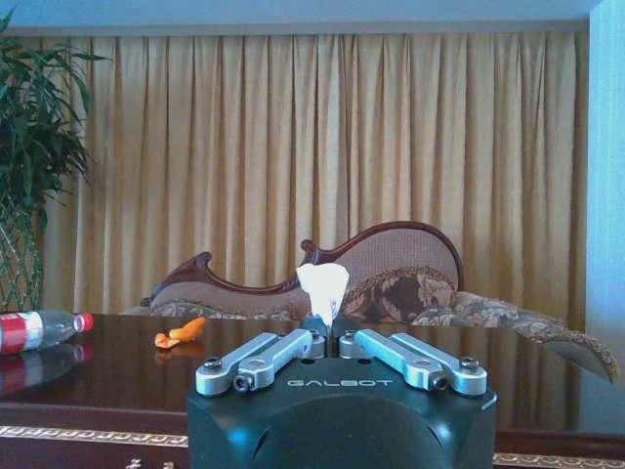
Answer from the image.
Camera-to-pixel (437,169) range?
approximately 2.56 m
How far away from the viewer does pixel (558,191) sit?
approximately 2.50 m
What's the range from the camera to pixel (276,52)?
approximately 2.58 m
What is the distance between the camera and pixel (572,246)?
approximately 2.47 m
